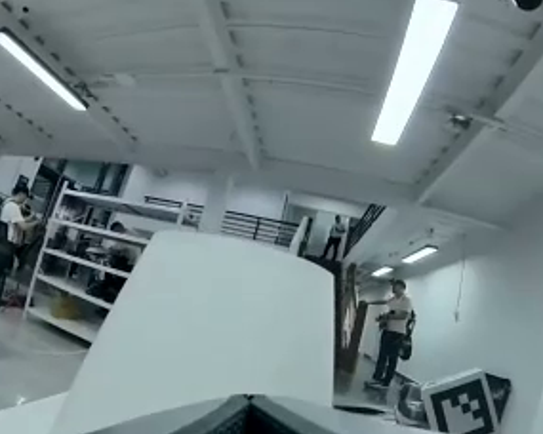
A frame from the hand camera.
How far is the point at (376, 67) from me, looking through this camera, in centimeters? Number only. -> 205.4
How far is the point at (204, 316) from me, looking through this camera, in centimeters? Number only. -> 15.0
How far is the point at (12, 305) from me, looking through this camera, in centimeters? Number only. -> 310.3
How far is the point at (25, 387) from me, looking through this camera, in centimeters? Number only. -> 150.5
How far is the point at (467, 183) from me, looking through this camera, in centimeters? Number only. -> 293.5
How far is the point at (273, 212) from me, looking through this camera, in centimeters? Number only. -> 584.4
